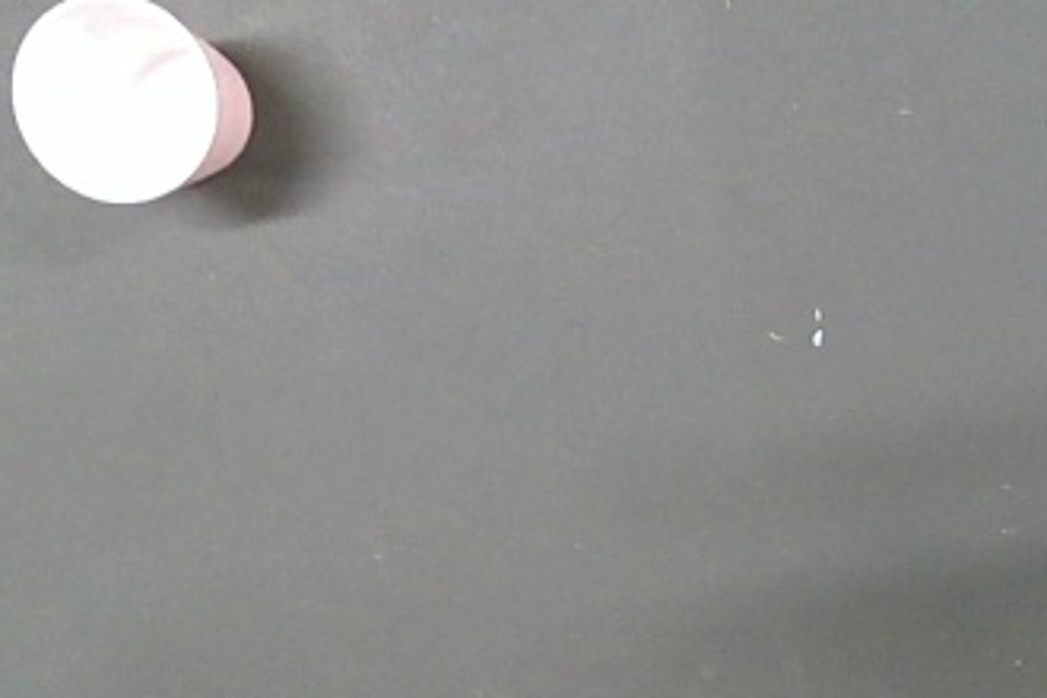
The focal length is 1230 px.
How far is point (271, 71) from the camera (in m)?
0.529
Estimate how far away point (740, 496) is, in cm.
56.3
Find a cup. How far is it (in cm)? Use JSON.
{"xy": [131, 112], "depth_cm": 47.5}
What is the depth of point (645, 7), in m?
0.519
